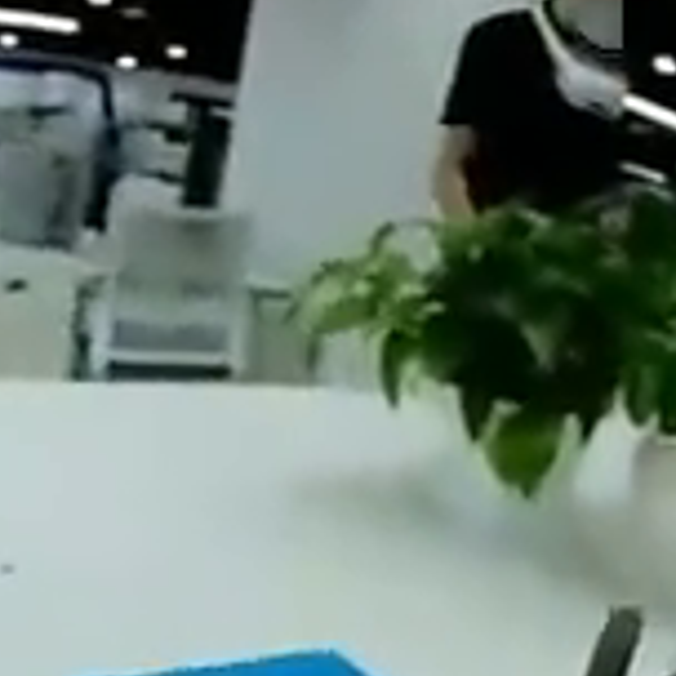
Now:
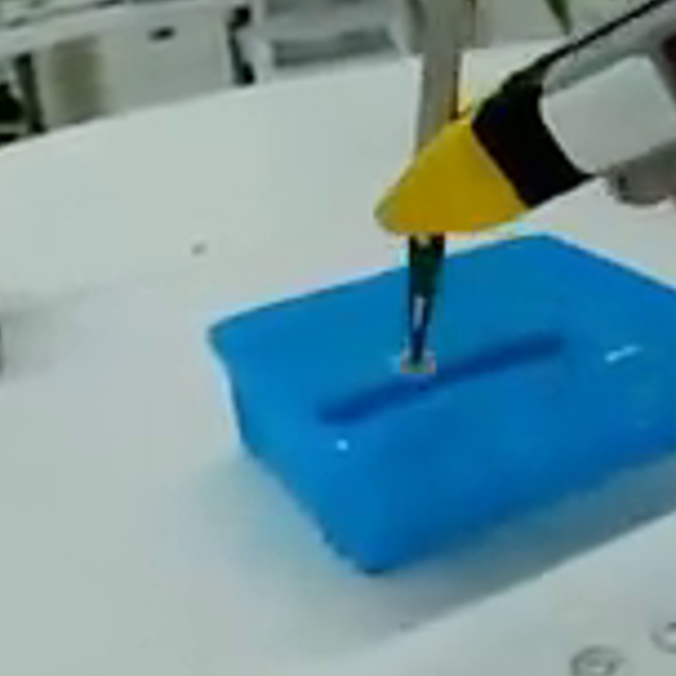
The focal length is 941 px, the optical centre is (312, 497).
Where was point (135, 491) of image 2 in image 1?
out of view
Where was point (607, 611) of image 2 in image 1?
out of view
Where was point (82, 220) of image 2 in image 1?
out of view
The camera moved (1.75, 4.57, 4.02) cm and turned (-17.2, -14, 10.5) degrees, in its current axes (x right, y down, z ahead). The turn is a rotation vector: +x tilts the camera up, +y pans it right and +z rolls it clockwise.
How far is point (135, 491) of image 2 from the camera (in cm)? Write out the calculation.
Same point in image 1: out of view, so can't triangulate
Estimated depth: about 37.3 cm
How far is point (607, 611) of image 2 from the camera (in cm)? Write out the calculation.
Same point in image 1: out of view, so can't triangulate
Estimated depth: about 28.5 cm
